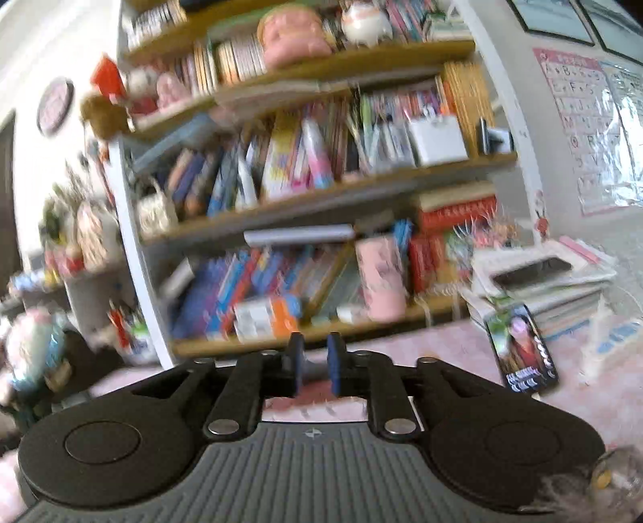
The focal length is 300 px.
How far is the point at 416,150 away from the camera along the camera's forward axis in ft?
1.747

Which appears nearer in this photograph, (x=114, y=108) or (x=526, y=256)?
(x=526, y=256)

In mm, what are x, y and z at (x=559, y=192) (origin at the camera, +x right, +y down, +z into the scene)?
(576, -175, 502)

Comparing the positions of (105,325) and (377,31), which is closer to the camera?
(377,31)

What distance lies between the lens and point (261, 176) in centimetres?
66.7

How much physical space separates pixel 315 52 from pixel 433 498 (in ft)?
2.227

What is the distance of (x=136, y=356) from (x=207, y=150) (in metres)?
0.646

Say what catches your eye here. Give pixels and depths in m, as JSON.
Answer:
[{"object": "bookshelf", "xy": [322, 193], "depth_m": 0.601}]

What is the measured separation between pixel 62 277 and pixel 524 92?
1.490 m

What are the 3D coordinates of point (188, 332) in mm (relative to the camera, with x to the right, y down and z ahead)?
(-332, 171, 756)

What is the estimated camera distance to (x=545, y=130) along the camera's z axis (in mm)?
488

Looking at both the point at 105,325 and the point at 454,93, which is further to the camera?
the point at 105,325

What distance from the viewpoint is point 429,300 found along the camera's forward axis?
0.616m

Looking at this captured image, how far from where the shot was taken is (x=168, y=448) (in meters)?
0.046

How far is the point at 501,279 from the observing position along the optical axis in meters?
0.454

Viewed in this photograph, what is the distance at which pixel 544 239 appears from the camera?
0.495 metres

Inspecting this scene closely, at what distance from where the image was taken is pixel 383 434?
5.4 centimetres

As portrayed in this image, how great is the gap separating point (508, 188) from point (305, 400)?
0.619m
